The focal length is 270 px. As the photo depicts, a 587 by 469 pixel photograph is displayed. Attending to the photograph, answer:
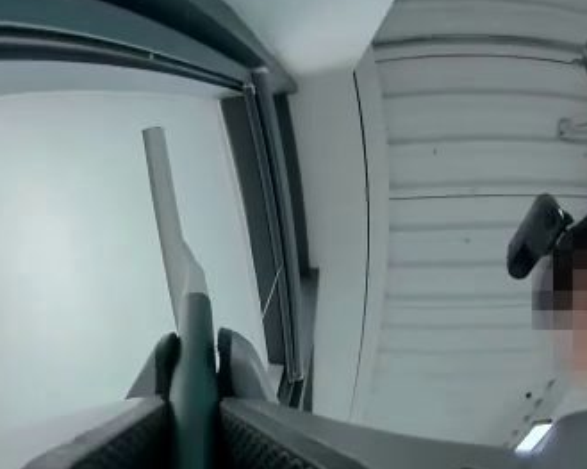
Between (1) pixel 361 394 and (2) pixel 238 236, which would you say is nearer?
(2) pixel 238 236

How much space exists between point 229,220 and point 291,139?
2.662ft

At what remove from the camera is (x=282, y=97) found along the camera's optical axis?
1172mm

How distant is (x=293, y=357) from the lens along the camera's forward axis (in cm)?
75.6

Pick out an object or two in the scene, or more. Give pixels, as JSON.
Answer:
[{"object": "squeegee", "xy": [159, 202]}]

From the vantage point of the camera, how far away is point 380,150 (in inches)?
51.78

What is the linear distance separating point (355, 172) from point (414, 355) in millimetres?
1426

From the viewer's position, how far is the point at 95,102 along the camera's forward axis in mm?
211

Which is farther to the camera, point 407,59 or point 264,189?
point 407,59

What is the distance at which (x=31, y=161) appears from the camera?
145mm

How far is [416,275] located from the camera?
1716 millimetres

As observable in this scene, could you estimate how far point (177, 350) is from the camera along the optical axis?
0.311 feet

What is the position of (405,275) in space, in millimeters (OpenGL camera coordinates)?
(702, -238, -1724)

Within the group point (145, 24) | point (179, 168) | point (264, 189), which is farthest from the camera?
point (264, 189)

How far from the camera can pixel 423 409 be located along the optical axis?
2.10 meters

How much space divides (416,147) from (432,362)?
148.8 centimetres

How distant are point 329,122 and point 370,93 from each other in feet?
0.77

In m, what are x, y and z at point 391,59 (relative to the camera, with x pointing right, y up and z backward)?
(0.539, 0.866, -1.320)
